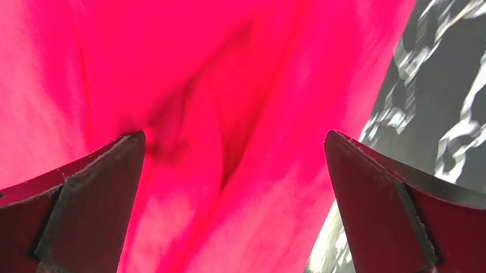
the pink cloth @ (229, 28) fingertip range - 5.2 centimeters
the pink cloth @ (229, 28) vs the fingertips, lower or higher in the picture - higher
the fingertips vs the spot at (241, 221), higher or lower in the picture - higher
